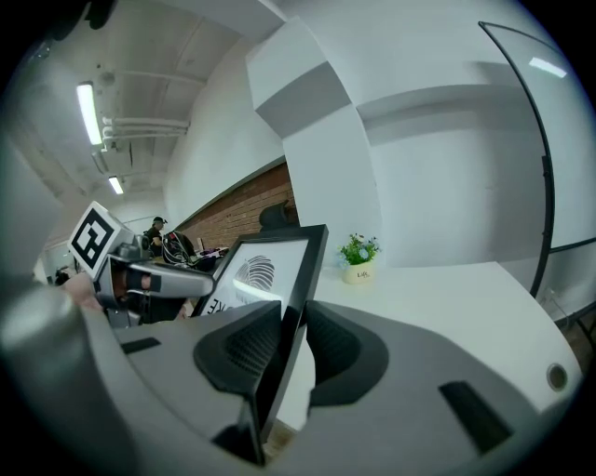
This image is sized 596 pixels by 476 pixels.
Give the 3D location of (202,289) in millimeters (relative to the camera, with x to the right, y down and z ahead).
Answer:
(-114, 68, 144)

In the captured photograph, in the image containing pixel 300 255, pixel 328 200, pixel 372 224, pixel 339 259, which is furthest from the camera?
pixel 328 200

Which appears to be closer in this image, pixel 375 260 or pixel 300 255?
pixel 300 255

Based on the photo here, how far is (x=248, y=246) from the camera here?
0.189 m

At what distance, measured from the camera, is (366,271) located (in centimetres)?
48.4

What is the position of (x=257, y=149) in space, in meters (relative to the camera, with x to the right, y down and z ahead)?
(-0.286, -0.600, 0.894)

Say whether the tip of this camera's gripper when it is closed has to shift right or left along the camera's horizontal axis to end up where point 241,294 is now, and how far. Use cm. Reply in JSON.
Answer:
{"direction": "left", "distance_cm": 5.5}

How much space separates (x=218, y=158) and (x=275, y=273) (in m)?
1.524

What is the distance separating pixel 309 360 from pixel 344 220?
535 millimetres

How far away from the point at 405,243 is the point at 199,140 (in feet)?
7.573

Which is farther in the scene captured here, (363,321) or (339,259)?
(339,259)

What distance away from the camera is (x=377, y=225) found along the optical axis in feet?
1.768

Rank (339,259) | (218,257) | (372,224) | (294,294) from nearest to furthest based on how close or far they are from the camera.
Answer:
(294,294), (339,259), (372,224), (218,257)

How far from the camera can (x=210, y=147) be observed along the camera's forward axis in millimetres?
1246

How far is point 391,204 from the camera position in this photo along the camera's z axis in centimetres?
63.4

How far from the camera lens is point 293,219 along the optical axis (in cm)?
86.8

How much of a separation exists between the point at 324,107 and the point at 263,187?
2.555 feet

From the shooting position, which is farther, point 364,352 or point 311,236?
point 311,236

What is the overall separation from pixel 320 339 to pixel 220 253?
1.638 meters

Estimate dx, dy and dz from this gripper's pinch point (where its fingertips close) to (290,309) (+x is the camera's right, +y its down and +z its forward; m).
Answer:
(0.000, 0.014, 0.009)

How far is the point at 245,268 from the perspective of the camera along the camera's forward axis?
0.526ft

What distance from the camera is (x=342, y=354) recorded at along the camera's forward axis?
2.53 inches

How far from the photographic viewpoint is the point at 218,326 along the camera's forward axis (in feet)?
0.198

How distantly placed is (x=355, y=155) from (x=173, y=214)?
13.642 feet

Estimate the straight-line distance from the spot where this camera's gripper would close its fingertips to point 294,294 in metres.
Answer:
0.017

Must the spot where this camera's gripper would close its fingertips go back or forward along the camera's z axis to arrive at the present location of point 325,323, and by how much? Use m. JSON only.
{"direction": "back", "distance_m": 0.024}

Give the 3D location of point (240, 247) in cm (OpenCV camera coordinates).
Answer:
(-8.3, 2.1, 19.7)
